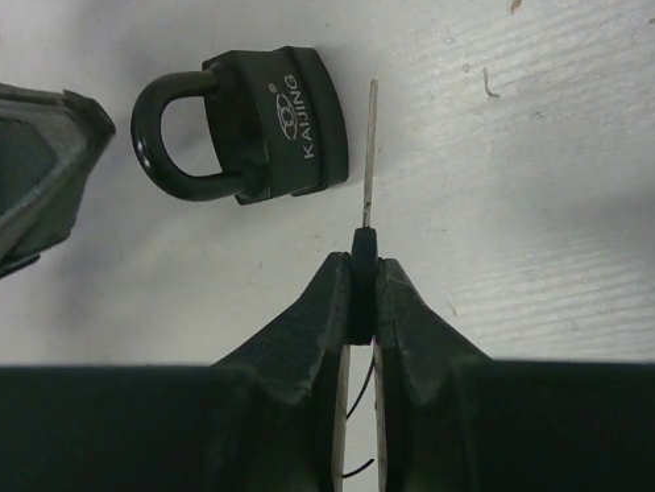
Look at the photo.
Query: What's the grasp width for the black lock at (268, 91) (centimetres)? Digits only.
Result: 5.2
